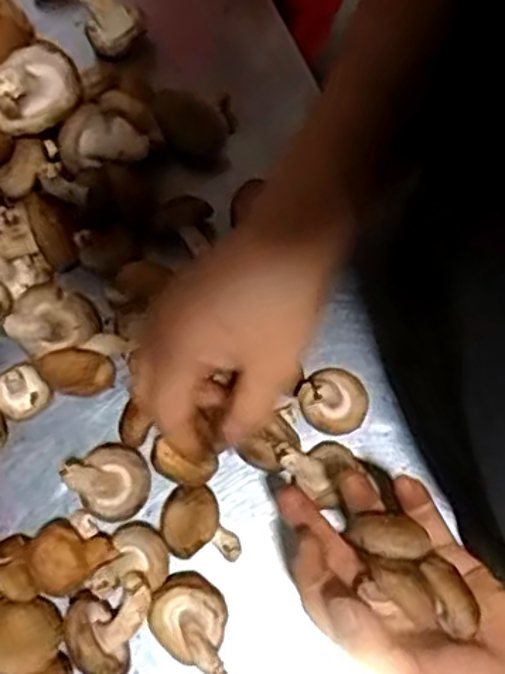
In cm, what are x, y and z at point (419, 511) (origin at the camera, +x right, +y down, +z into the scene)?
(8.1, 8.5, 39.2)

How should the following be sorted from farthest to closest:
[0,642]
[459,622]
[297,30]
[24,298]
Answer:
1. [297,30]
2. [24,298]
3. [0,642]
4. [459,622]

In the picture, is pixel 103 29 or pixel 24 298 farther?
pixel 103 29

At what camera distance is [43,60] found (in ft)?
1.513

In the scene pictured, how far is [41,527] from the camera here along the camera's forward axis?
1.529 feet

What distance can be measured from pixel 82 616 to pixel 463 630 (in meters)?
0.193

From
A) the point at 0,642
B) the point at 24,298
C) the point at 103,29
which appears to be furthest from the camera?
the point at 103,29

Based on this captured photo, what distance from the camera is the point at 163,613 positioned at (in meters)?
0.436

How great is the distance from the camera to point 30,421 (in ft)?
1.579

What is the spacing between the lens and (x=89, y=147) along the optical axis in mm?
481

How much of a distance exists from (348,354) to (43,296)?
0.596ft

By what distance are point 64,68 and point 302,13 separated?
1.262 feet

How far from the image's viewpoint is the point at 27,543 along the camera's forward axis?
0.446 m

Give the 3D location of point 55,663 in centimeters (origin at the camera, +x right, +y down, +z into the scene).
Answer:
(-10.2, 16.9, 42.9)

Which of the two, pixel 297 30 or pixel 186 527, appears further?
pixel 297 30

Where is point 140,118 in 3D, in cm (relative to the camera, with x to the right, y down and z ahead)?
(-6.8, -13.4, 49.7)

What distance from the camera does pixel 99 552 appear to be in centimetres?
44.2

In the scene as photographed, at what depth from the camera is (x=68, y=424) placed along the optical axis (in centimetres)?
48.3

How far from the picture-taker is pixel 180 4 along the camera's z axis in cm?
59.3

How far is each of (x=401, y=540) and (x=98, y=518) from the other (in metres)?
0.179

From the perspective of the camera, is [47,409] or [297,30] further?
[297,30]

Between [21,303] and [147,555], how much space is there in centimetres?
15.9

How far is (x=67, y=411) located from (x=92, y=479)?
0.200ft
